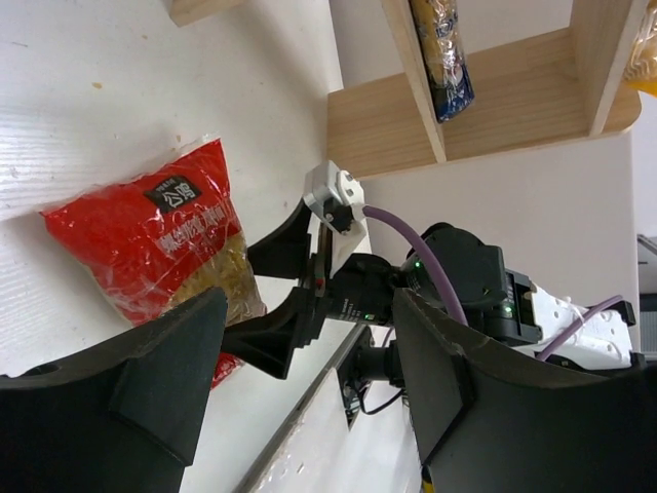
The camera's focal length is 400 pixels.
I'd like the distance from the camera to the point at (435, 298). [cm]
28.4
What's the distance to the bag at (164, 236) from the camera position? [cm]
30.3
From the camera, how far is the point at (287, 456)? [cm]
51.3
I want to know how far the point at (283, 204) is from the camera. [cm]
57.3
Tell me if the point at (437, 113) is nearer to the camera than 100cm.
Yes.
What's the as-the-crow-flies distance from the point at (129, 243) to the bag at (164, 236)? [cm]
2.8
